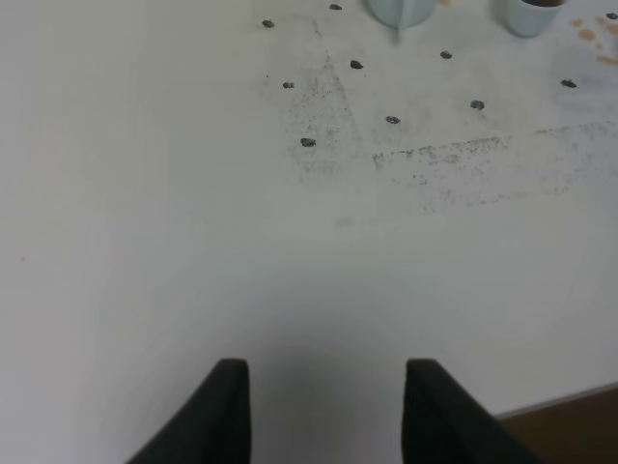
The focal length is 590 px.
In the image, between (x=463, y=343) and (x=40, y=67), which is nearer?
(x=463, y=343)

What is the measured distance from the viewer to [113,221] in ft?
1.33

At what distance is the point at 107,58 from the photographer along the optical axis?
49.6 cm

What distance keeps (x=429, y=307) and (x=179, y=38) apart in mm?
317

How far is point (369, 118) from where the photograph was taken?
460mm

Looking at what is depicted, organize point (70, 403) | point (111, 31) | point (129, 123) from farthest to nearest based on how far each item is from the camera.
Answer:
point (111, 31) → point (129, 123) → point (70, 403)

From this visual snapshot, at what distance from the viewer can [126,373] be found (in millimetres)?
346

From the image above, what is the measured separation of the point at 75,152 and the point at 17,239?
79 millimetres

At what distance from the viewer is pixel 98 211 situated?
411 millimetres

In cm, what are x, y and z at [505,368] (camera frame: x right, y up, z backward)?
(11.7, -8.3, -35.1)

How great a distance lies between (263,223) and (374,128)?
122 millimetres

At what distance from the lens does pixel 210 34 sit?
20.13 inches

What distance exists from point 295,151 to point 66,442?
244mm

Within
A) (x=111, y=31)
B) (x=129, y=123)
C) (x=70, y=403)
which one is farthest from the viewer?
(x=111, y=31)

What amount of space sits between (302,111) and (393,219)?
0.12 metres

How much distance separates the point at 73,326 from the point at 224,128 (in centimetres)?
18.3

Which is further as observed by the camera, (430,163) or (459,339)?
(430,163)

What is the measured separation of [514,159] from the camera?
0.44m

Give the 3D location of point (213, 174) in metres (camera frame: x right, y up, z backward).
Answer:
(-0.069, 0.040, -0.429)

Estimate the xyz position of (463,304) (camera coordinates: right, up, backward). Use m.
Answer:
(0.098, -0.048, -0.373)

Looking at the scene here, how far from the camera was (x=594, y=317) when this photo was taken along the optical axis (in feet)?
1.21

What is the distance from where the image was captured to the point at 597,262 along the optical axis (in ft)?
1.28
